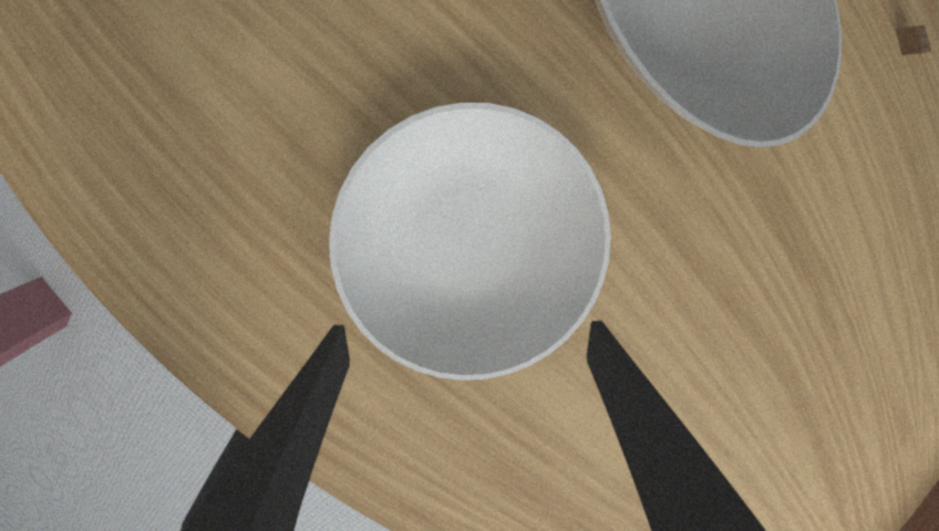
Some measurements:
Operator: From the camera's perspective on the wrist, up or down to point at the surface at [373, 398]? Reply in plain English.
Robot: To point straight at the surface at [373, 398], the robot's hand shifts in its camera picture down.
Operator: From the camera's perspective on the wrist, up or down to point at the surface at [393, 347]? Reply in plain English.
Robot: To point straight at the surface at [393, 347], the robot's hand shifts in its camera picture down.
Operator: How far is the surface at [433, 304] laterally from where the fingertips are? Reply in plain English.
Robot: Centering the tool tip on the surface at [433, 304] calls for a sideways translation of 18 mm left.
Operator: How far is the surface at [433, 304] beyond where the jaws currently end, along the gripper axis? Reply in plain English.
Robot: The approach-axis offset between the TCP and the surface at [433, 304] is 95 mm.
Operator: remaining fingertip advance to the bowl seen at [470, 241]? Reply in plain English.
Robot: The approach depth from the fingertips to the bowl seen at [470, 241] is about 104 mm.
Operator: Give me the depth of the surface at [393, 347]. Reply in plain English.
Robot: Along the camera's viewing axis, the surface at [393, 347] is 223 mm out.
